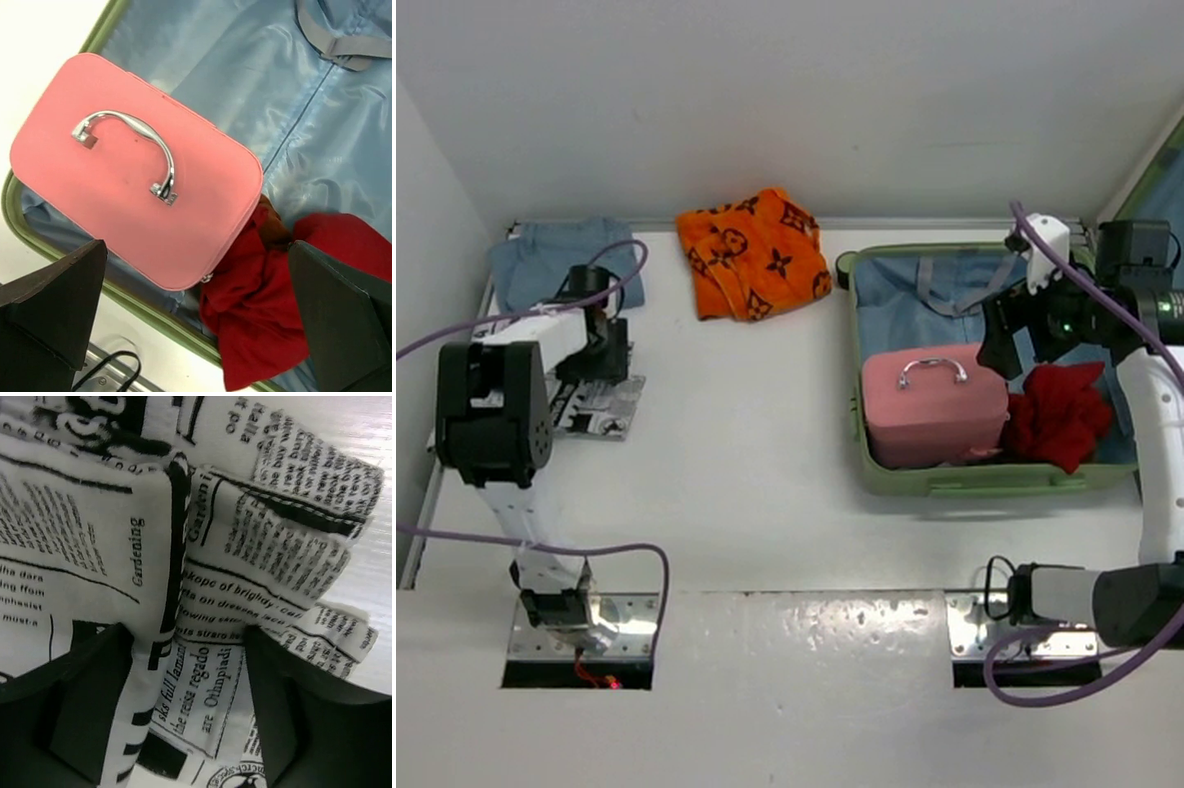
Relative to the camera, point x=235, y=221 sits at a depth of 9 inches.
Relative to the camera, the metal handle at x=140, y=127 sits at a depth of 9 inches.
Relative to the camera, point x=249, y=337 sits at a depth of 11 inches.
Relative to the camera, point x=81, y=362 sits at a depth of 5 inches.
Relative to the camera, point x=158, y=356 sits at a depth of 17 inches.
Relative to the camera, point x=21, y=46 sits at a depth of 16 inches.
